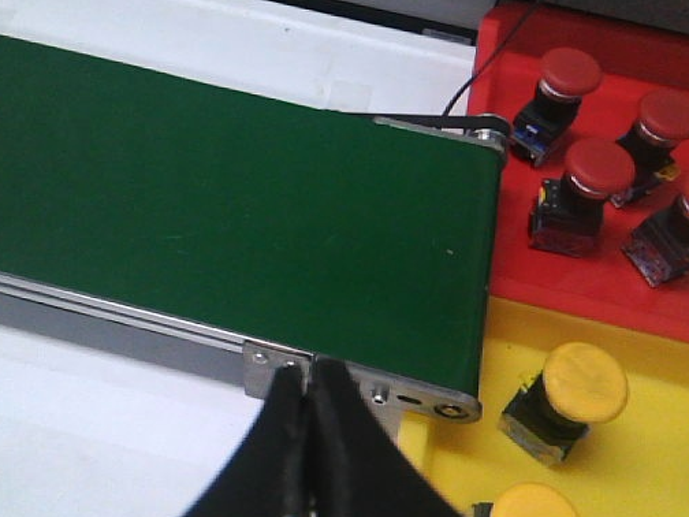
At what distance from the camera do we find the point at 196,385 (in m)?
0.371

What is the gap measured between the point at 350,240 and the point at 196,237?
7.9cm

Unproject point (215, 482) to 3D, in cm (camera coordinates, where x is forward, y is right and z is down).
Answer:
(7.9, -1.5, 2.6)

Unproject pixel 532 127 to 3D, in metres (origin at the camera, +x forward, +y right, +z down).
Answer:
(0.446, 0.122, -0.085)

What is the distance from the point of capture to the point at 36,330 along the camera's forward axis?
37.5 cm

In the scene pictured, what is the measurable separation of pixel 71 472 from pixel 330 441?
30.0 centimetres

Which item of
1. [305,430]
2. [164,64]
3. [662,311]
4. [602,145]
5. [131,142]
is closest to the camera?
[305,430]

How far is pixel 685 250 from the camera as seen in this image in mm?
401

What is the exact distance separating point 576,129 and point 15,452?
41.4 cm

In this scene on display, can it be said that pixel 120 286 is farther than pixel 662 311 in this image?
No

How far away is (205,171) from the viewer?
35.7 cm

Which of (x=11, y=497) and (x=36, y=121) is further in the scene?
(x=36, y=121)

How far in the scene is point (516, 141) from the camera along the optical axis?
460 mm

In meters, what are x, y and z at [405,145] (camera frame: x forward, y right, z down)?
(0.380, 0.034, -0.064)

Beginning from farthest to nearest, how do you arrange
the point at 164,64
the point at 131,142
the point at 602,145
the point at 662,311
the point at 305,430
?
the point at 164,64 → the point at 662,311 → the point at 602,145 → the point at 131,142 → the point at 305,430

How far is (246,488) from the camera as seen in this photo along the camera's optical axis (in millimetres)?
76

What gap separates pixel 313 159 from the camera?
36.9cm

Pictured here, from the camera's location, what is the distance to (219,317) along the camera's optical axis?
12.41 inches

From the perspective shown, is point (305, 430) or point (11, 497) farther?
point (11, 497)

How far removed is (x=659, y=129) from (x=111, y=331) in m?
0.336

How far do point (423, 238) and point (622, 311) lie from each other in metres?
0.124

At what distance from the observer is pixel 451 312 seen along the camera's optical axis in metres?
0.331
